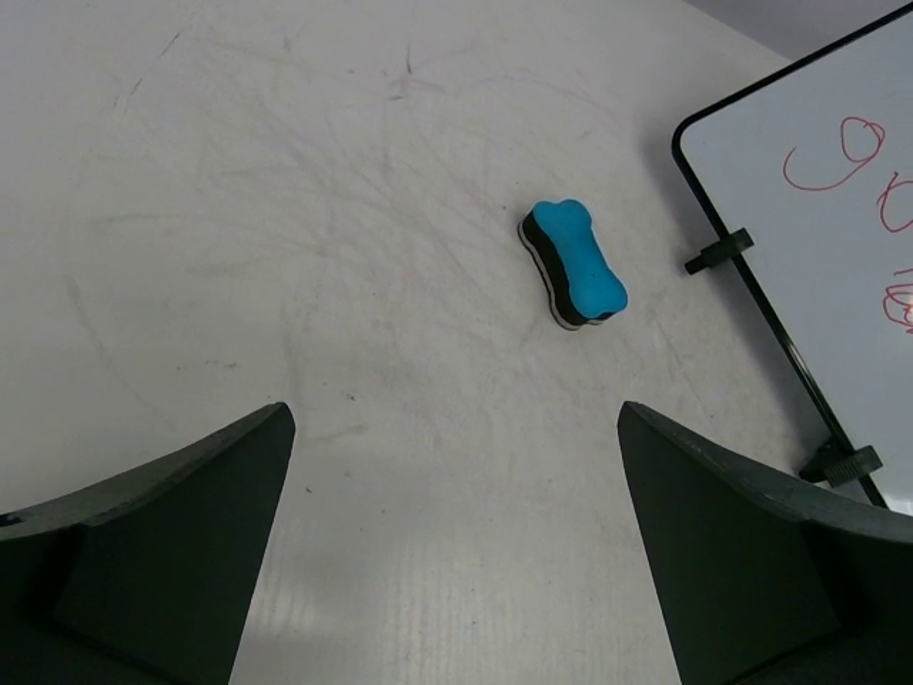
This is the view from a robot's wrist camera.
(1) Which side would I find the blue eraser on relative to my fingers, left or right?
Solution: right
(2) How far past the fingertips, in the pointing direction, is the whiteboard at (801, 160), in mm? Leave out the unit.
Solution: 238
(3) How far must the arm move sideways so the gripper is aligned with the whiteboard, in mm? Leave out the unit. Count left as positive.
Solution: -219
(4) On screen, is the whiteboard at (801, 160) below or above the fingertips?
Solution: above
